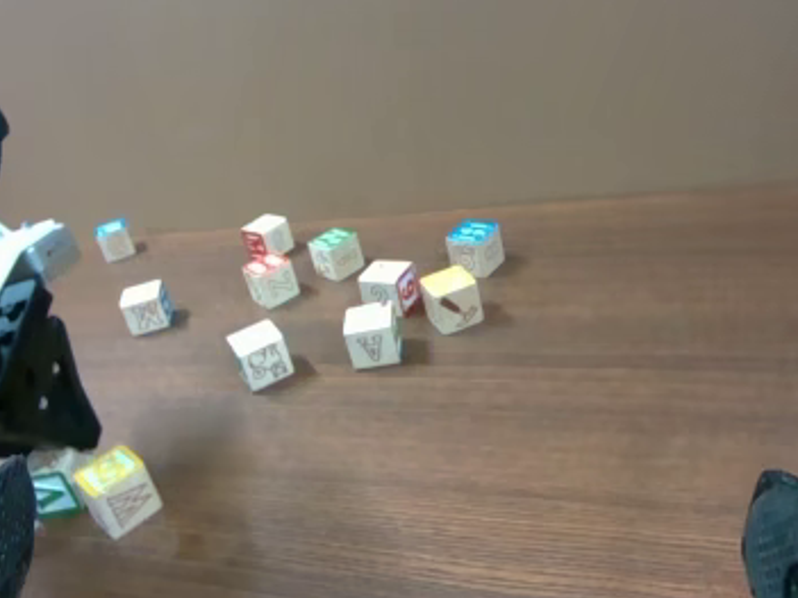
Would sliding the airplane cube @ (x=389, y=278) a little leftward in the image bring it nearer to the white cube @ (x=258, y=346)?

Yes.

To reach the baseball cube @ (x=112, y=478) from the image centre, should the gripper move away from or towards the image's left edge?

Towards.

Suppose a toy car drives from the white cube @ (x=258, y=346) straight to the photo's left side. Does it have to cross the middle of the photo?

No.

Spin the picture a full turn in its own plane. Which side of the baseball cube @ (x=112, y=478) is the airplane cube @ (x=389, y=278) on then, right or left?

Right.

